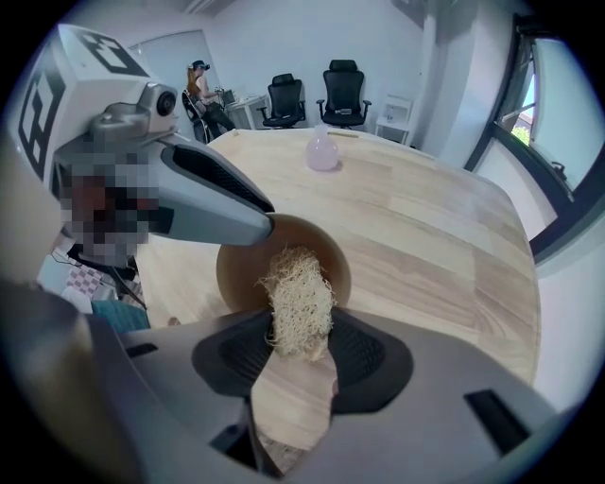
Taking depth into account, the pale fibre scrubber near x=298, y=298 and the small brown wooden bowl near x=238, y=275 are 64mm apart.
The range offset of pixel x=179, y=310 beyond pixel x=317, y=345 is 94mm.
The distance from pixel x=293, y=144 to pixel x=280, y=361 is 543mm.
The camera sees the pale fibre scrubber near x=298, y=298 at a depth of 104mm.
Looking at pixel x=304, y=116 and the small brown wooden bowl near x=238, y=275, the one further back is pixel x=304, y=116.
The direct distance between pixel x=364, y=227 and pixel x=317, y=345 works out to 188mm.
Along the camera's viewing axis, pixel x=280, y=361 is 140mm out.
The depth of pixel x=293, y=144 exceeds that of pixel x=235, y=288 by 294mm.
